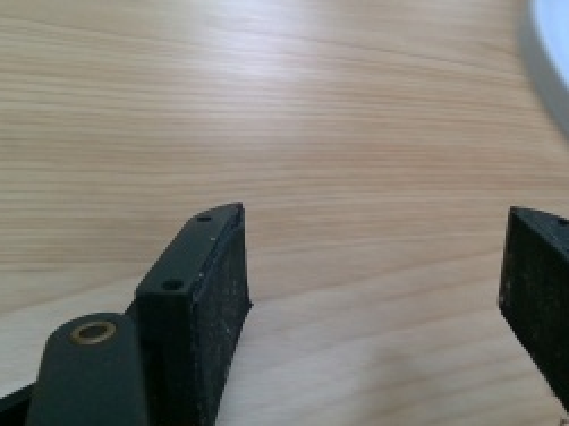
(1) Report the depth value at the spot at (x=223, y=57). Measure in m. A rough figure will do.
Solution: approximately 0.17 m
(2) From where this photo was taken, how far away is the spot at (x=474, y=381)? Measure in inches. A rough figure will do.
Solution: approximately 5 in
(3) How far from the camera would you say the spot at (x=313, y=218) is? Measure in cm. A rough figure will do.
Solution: approximately 14 cm
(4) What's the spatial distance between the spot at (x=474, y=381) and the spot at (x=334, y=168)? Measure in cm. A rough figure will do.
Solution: approximately 7 cm
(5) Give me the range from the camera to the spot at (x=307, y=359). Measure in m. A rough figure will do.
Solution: approximately 0.11 m
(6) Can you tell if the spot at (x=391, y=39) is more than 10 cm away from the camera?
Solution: yes
